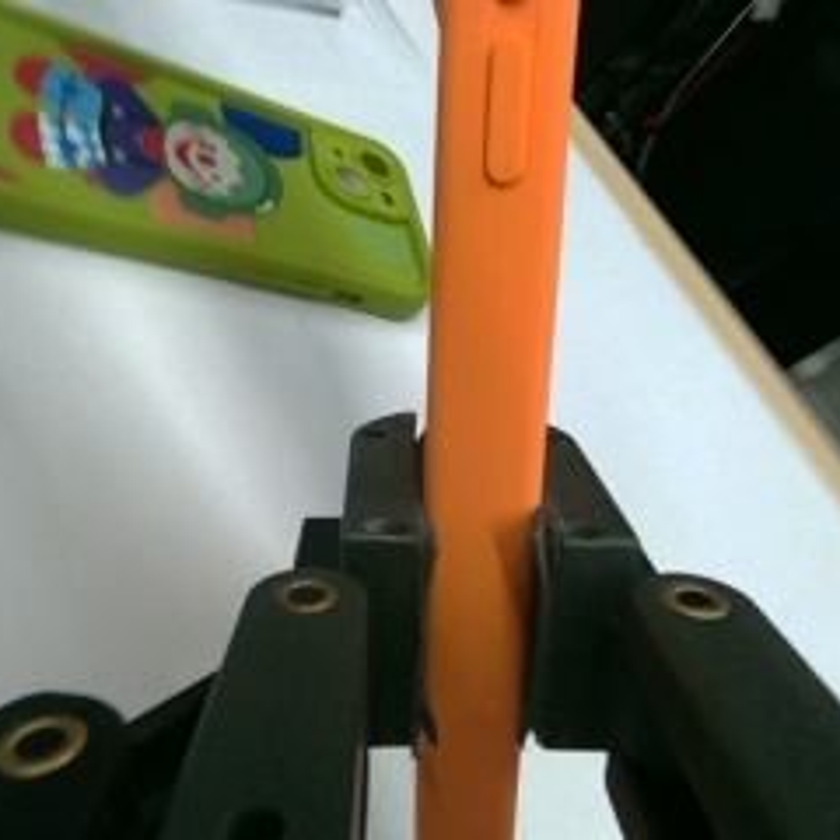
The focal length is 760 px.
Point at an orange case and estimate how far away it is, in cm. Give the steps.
Position in the image: (498, 264)
Endpoints: (429, 418), (548, 421)
Span in pixels = √((548 - 429)² + (421 - 418)²) = 119 px
True span ≈ 1.2 cm
Depth = focal length × true span / span in pixels = 760 × 1.2 / 119 = 7.7 cm
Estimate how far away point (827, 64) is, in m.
1.32
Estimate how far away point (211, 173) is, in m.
0.22
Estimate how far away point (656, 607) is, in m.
0.07
